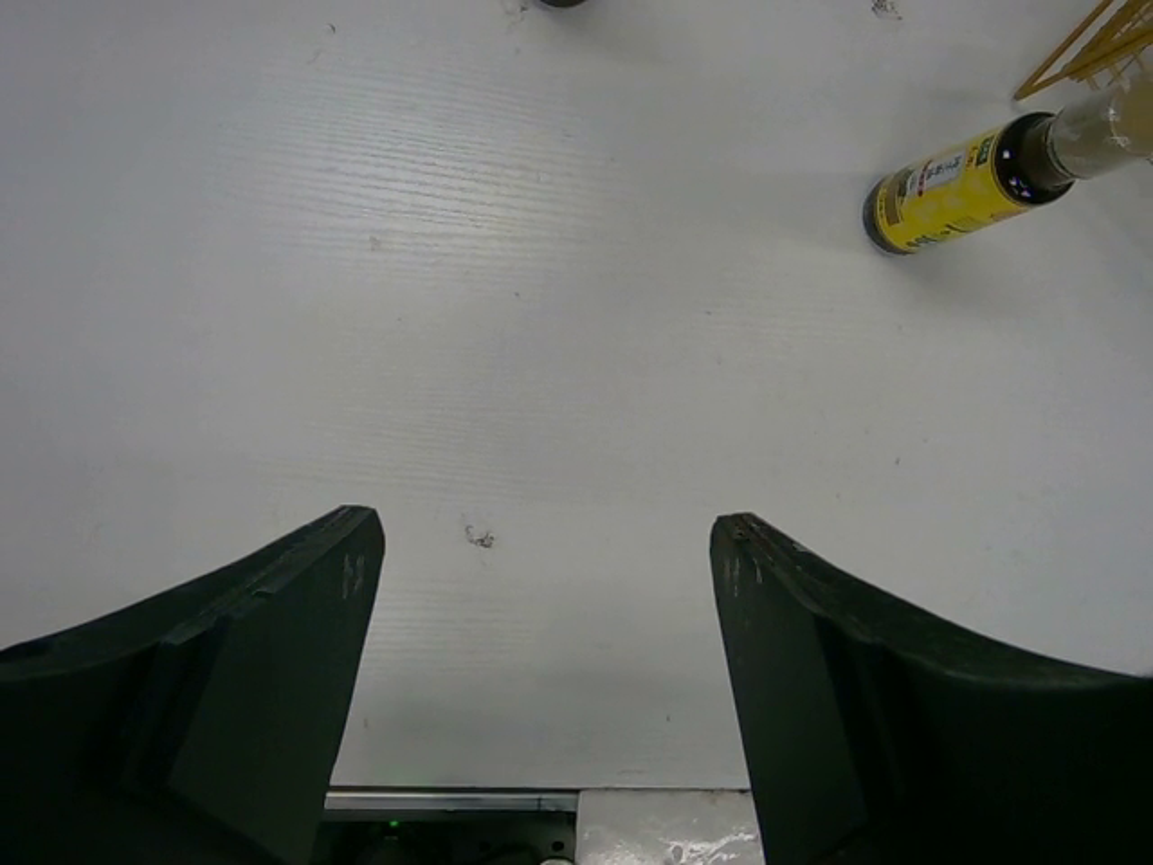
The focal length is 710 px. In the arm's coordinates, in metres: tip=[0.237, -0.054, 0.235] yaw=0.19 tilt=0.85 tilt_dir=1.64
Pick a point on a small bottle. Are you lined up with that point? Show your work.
Small bottle: at (1018, 166)
Spot straight below the gripper: (503, 458)
Offset right in the picture ≈ 0.197 m
Offset up in the picture ≈ 0.120 m
Picture right, in the arm's axes = (cos(yaw), sin(yaw)) = (cos(0.19), sin(0.19)) = (0.982, 0.189)
Picture up, in the arm's axes = (-sin(yaw), cos(yaw)) = (-0.189, 0.982)
Move = offset right × picture right + offset up × picture up = 0.197 × (0.982, 0.189) + 0.120 × (-0.189, 0.982) = (0.171, 0.155) m
Goal = tip + move = (0.237, -0.054) + (0.171, 0.155) = (0.408, 0.101) m
Length of the move = √(0.171² + 0.155²) = 0.231 m
Lined up (within 0.02 m)? 0.231 ≥ 0.02, so no
